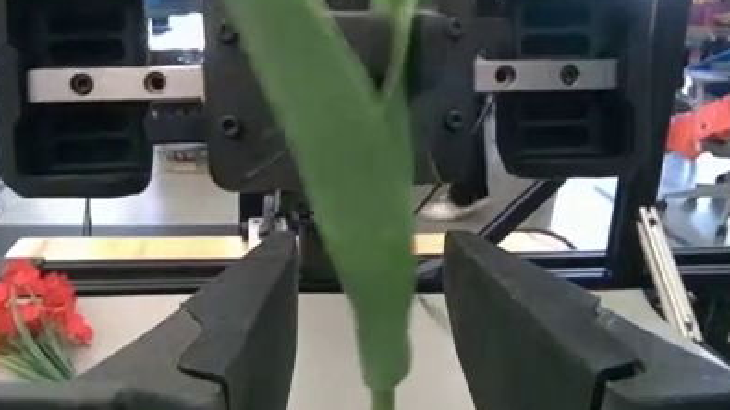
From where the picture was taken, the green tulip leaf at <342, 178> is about 0.098 m away.
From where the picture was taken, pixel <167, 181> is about 3.534 m away.
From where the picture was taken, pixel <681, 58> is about 0.660 m away.
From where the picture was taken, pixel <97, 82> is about 0.159 m away.
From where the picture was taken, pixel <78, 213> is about 3.020 m away.
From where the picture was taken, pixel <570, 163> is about 0.186 m away.
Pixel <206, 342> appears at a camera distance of 0.066 m.
